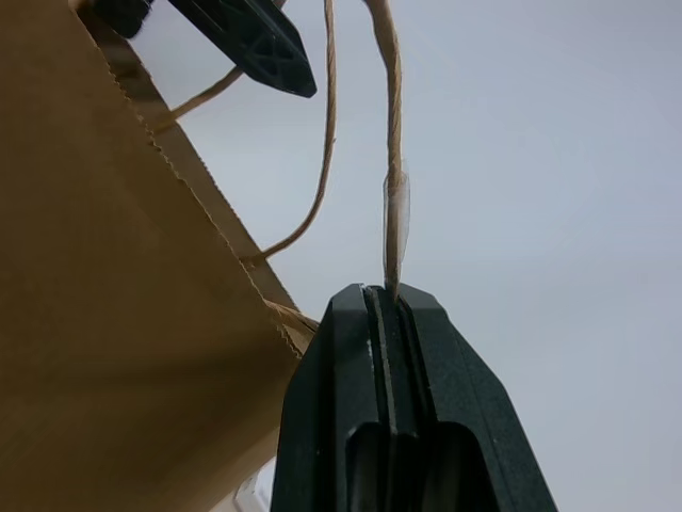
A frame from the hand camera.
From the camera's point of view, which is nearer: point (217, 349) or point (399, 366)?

point (399, 366)

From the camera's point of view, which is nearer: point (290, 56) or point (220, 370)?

point (220, 370)

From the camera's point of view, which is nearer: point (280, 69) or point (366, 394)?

point (366, 394)

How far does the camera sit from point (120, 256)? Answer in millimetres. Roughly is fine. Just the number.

86

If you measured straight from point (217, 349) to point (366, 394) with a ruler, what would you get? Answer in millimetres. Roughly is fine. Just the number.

42

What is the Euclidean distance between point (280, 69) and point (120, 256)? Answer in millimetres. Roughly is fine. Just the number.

136

